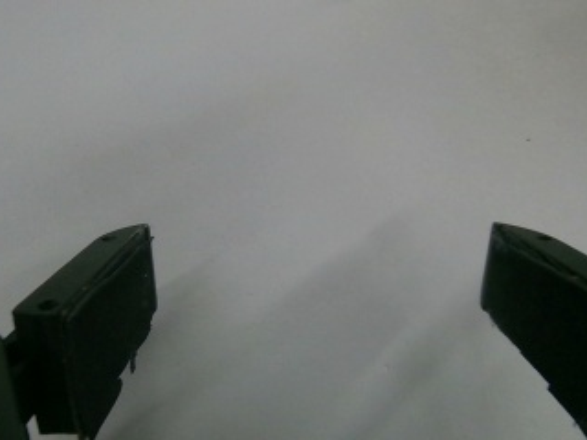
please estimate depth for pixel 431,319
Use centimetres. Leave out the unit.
12.4
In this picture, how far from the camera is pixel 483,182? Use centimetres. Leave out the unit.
15.2
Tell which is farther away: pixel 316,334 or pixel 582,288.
pixel 316,334
